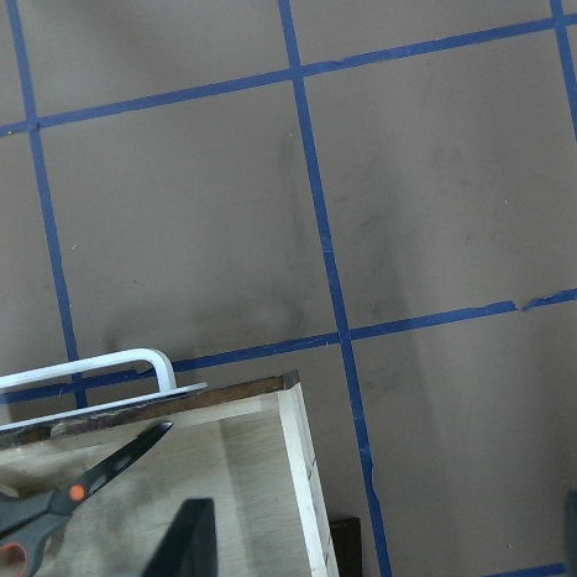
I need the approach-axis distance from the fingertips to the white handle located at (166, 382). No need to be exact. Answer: 21 centimetres.
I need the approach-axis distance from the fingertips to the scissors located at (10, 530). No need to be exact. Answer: 19 centimetres.
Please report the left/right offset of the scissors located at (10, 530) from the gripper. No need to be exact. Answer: 22 centimetres left.
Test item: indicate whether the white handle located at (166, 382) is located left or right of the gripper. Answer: Left.
